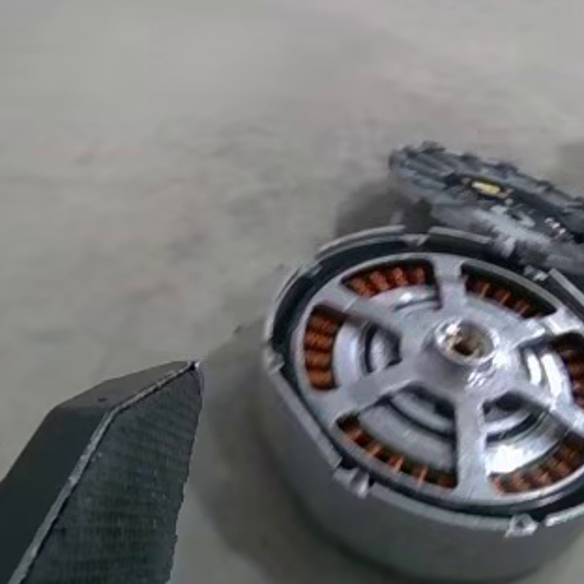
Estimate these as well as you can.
| required jaw opening for the motor housing (cm) | 8.7 |
